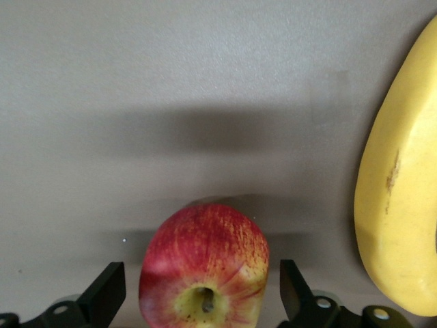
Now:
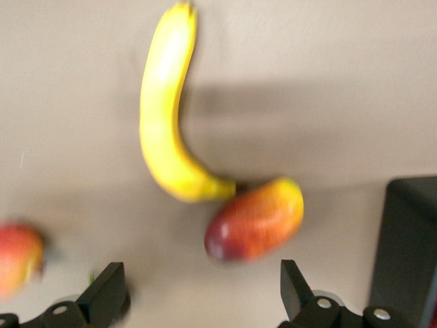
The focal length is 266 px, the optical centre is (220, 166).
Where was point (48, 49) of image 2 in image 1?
[207, 63]
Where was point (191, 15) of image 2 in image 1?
out of view
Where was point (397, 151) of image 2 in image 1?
out of view
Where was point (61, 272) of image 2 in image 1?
out of view
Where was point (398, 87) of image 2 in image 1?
out of view
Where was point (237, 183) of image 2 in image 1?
out of view
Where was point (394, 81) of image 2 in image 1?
out of view
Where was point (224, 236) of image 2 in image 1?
out of view
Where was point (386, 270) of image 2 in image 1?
out of view
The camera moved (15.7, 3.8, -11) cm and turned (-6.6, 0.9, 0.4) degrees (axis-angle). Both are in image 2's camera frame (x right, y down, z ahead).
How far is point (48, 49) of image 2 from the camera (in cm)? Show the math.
Same point in image 1: (207, 63)
Lens distortion: small
Without the rotation = (207, 63) rotated by (6.6, -0.9, -0.4) degrees = (201, 26)
Disparity in x = 201 - 48 = 153 px
Pixels from centre = 201 - 220 = -19 px
Depth = (focal length · move right - pixels from centre · move ahead) / disparity = (266 · 15.7 - (-19) · (-11)) / 153 = (4176.2 - 209) / 153 = 3967.2 / 153 = 25.9 cm
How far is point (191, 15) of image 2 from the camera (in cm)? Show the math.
Same point in image 1: out of view, so can't triangulate
Depth by eye ≈ 22.0 cm
